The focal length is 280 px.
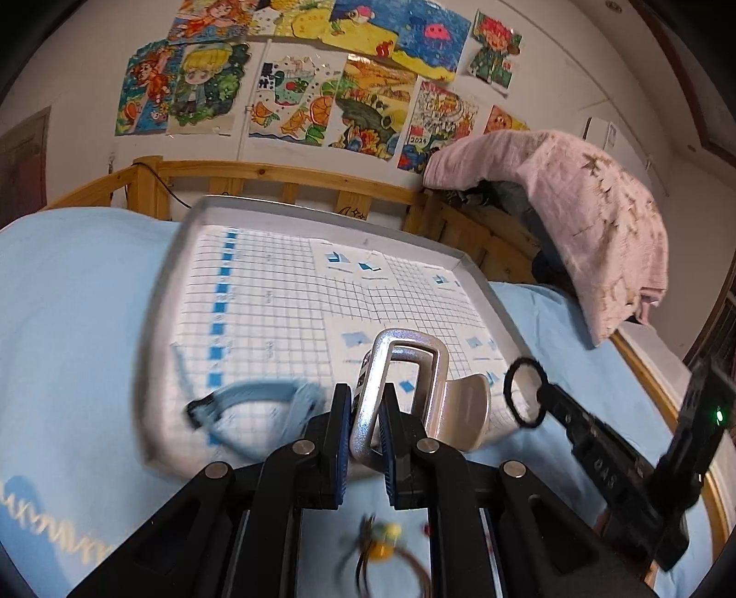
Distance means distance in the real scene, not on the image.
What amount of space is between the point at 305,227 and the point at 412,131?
837mm

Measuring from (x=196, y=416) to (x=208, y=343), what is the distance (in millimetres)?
64

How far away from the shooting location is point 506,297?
38.8 centimetres

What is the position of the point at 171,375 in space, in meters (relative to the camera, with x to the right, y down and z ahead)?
(-0.123, 0.035, 0.149)

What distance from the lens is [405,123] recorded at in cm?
82.3

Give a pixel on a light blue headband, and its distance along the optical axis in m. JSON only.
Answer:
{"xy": [249, 391], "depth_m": 0.154}

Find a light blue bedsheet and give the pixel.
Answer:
(83, 299)

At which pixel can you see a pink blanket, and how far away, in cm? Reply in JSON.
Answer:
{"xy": [598, 221], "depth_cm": 34.8}

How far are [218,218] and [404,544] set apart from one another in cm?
31.9

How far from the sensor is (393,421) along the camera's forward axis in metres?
0.09

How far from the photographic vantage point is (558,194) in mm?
411

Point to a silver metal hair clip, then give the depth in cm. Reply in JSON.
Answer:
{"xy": [407, 340], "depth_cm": 12.0}

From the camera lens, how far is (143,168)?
1.998 feet

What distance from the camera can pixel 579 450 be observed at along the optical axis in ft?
0.37

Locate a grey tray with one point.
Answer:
(299,205)

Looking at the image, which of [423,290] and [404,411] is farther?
[423,290]

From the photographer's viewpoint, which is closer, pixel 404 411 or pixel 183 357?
pixel 183 357

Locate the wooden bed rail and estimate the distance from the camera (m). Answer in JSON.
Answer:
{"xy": [276, 173], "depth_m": 0.814}

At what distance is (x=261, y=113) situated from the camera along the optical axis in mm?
702

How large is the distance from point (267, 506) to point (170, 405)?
0.13m

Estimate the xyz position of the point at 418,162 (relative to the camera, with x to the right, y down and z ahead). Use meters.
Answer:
(0.203, -0.591, 0.927)

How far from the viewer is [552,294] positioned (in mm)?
423

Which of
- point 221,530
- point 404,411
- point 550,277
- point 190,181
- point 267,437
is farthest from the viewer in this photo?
point 190,181
